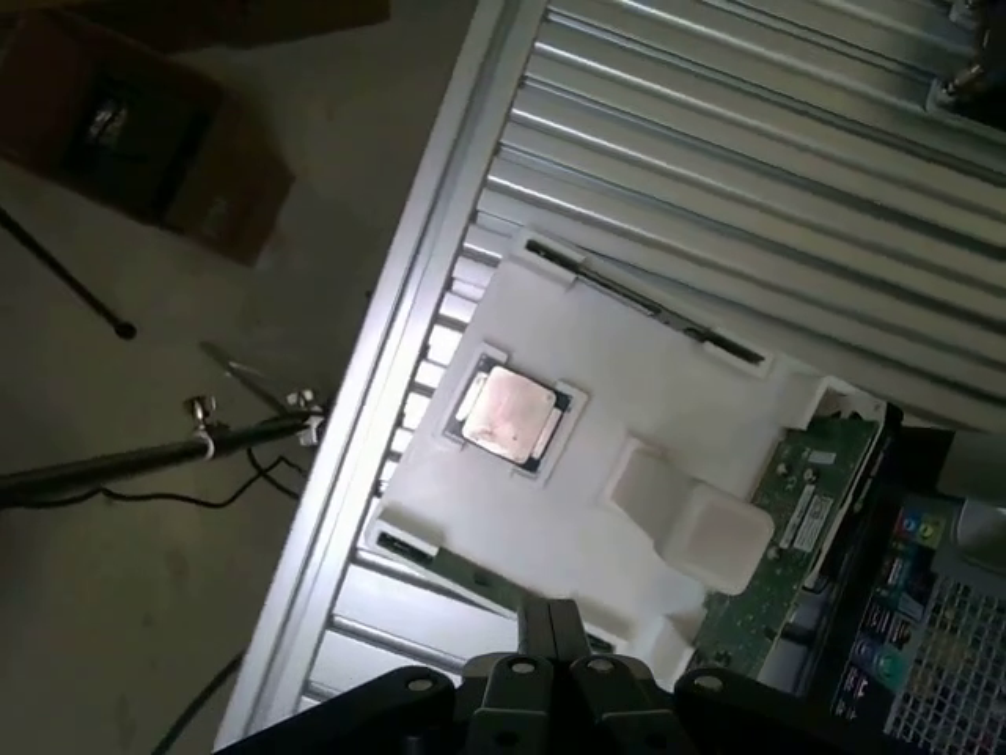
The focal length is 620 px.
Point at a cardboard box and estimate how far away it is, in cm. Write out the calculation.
Pixel: (106, 118)
Opposite edges: (109, 204), (173, 62)
Span in the image = sqrt((173 - 109)^2 + (204 - 62)^2) = 156 px
Actual span ≈ 23.5 cm
Depth = focal length * actual span / span in the image = 620 * 23.5 / 156 = 93.4 cm
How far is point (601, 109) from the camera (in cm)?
34.6
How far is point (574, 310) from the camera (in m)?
0.336
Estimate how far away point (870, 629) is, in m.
0.317
